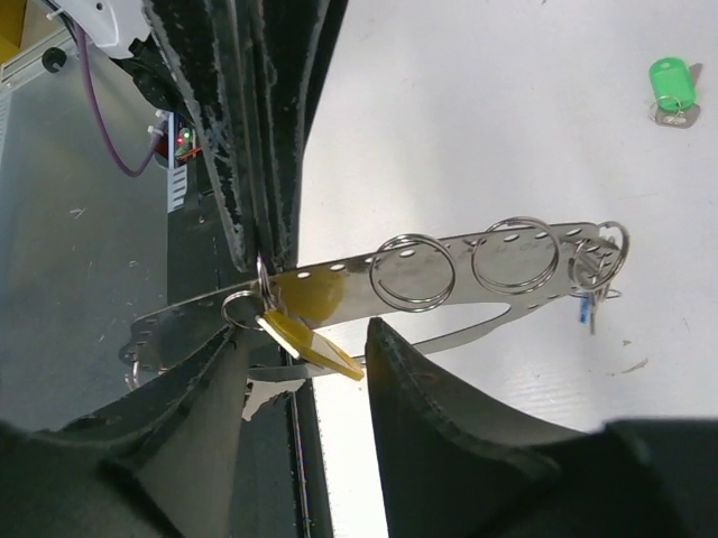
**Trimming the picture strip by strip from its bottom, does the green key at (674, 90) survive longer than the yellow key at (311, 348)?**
Yes

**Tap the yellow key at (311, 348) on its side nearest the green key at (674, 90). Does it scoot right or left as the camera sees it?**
Left

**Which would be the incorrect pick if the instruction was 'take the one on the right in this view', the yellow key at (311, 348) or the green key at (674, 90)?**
The yellow key

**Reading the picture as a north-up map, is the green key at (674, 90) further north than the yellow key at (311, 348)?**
Yes

